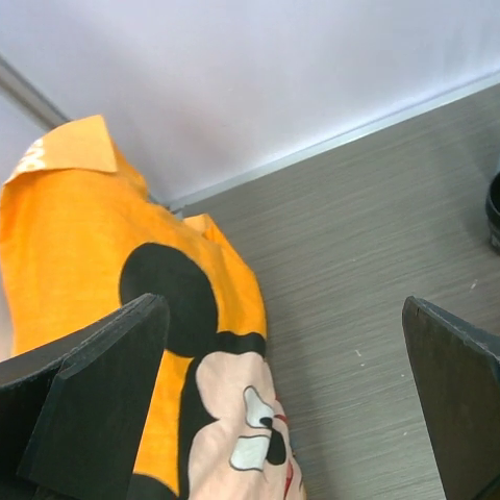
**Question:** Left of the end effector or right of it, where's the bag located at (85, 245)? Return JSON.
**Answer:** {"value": "left"}

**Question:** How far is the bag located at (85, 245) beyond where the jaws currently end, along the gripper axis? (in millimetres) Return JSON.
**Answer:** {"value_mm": 186}

